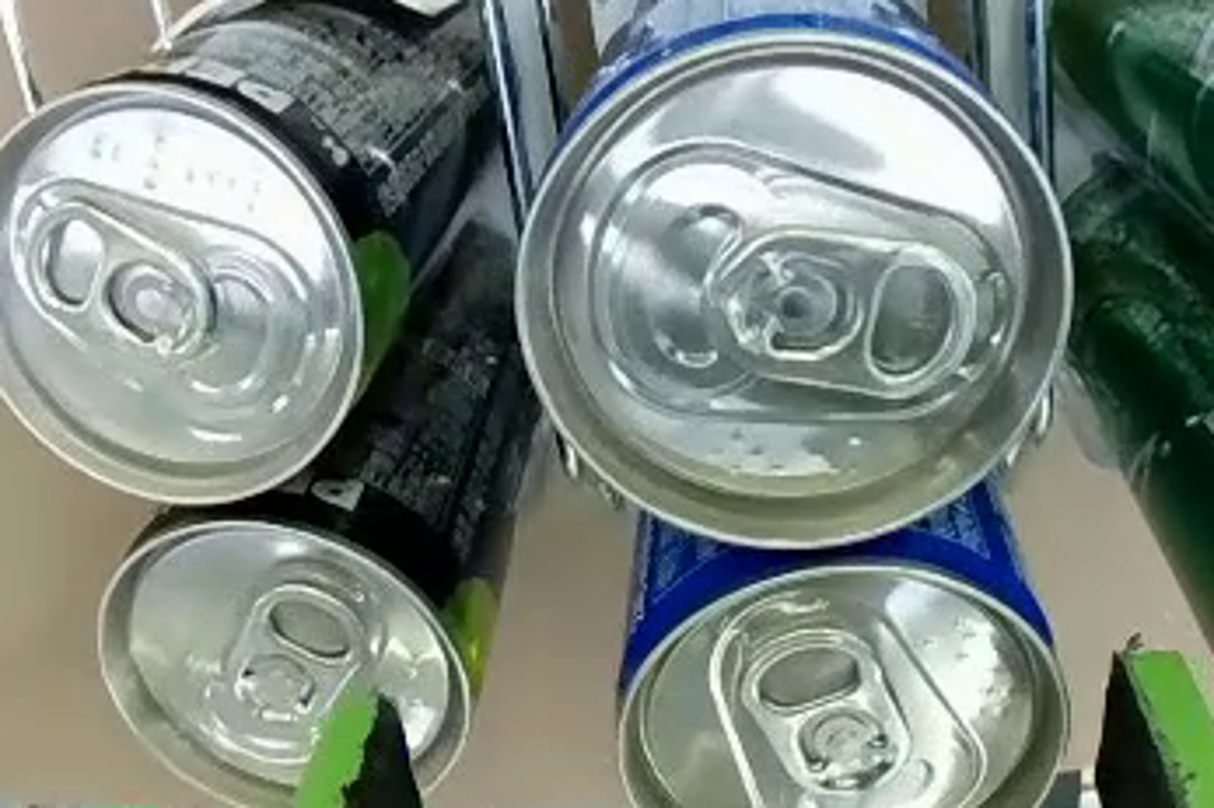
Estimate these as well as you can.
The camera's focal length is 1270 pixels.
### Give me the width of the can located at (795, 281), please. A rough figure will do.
5 centimetres

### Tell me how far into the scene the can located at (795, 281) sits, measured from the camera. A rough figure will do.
11 centimetres

